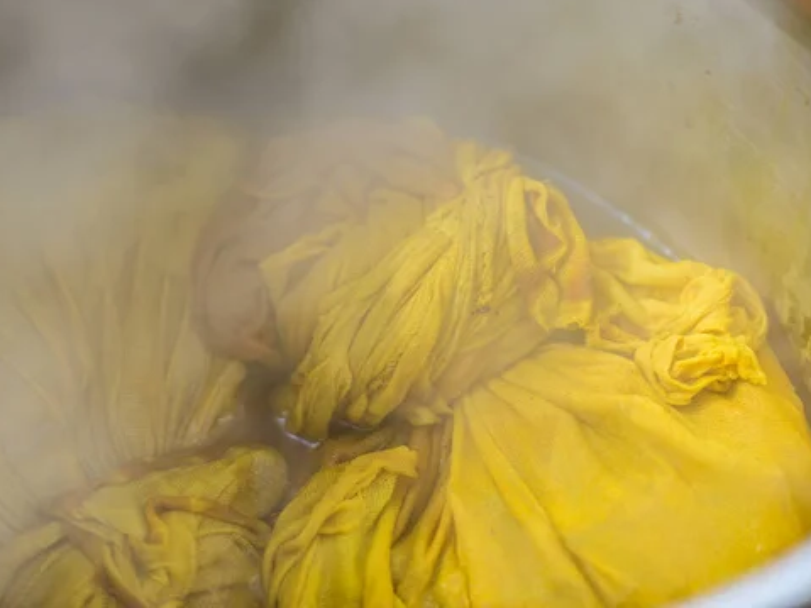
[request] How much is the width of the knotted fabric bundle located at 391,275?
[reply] 16.0 cm
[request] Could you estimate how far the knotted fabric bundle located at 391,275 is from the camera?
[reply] 56.2 cm
